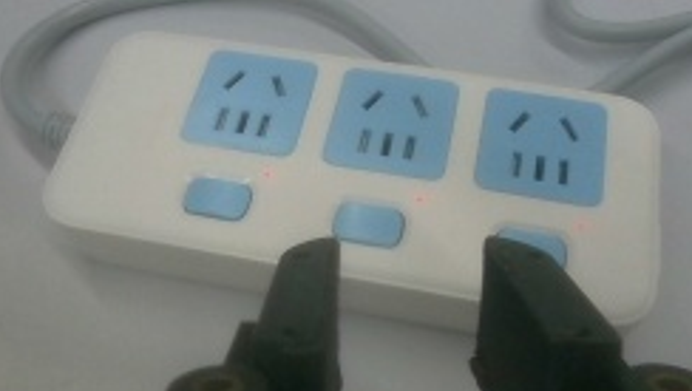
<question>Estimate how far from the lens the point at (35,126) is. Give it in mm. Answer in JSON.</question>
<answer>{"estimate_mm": 200}</answer>
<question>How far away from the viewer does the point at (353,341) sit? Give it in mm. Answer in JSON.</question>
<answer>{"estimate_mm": 177}</answer>
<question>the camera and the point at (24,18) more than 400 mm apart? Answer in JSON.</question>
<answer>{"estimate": false}</answer>
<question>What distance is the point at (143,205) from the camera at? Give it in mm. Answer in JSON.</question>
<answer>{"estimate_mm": 169}</answer>
